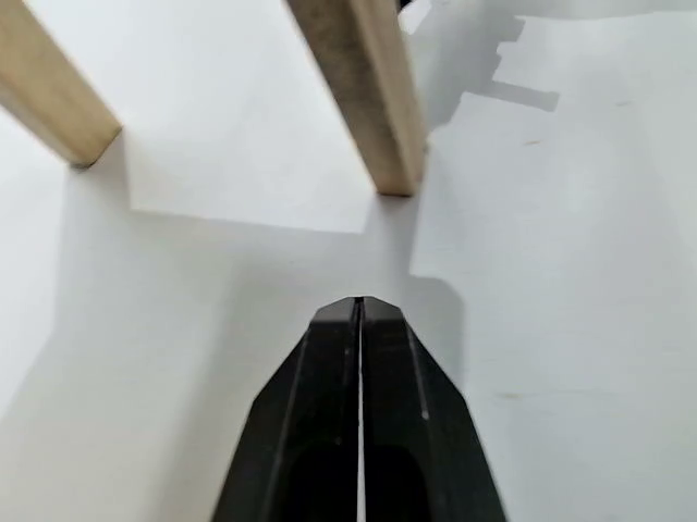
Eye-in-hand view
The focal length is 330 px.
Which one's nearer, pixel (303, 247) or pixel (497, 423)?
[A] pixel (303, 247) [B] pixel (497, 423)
[B]

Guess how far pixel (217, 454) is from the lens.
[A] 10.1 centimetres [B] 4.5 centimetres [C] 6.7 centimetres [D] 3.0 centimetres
[A]

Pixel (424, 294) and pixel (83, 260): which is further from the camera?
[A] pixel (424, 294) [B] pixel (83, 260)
[B]

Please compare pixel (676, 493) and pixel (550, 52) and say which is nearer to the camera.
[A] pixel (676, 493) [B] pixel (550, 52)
[A]

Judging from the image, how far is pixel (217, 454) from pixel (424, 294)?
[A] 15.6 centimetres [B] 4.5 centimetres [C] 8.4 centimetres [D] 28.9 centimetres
[C]

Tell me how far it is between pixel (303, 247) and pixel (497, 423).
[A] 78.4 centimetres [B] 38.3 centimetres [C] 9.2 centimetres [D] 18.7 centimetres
[C]

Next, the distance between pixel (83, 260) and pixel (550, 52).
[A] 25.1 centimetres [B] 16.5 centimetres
[A]

